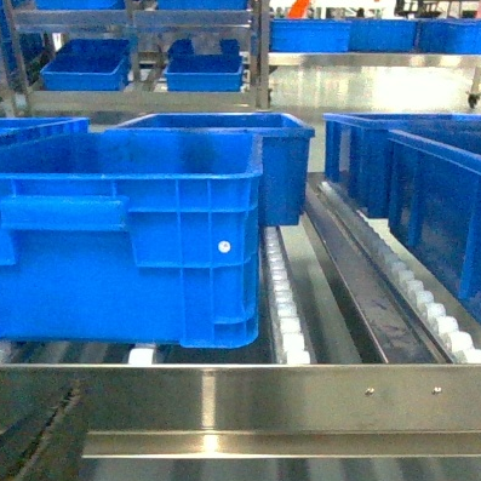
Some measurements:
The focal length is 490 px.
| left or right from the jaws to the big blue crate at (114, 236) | left |
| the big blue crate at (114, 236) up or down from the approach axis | down |
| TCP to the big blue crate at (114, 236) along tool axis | 30.0 centimetres |
